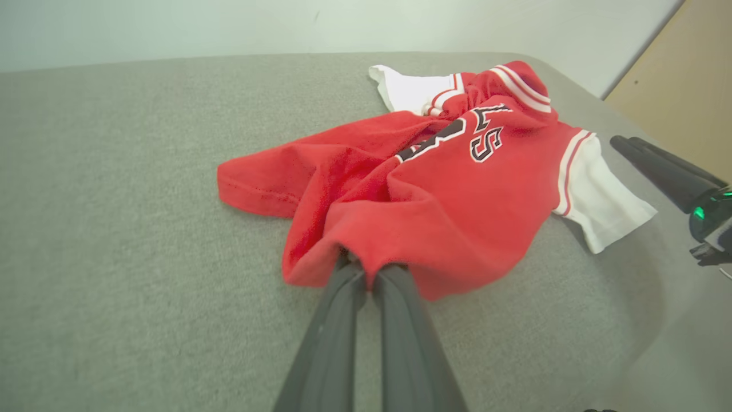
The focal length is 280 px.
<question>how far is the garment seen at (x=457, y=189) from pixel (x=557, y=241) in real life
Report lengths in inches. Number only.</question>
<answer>4.5</answer>
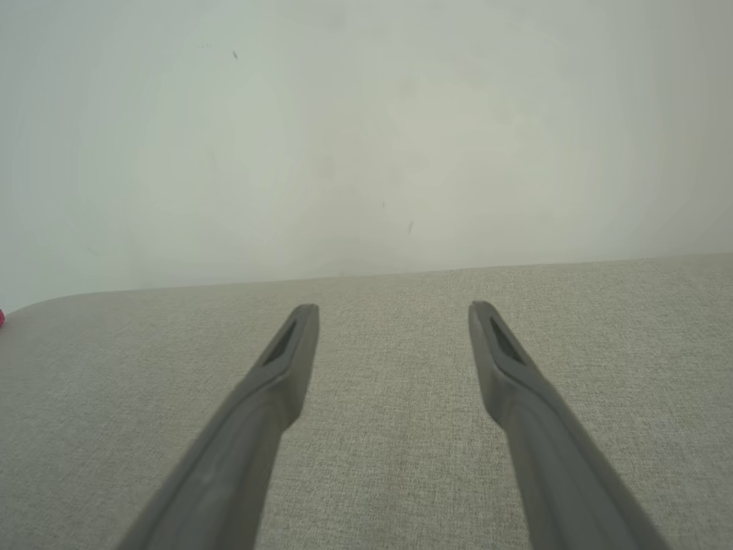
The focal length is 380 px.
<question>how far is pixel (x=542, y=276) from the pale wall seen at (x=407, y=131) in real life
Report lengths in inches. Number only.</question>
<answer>10.1</answer>
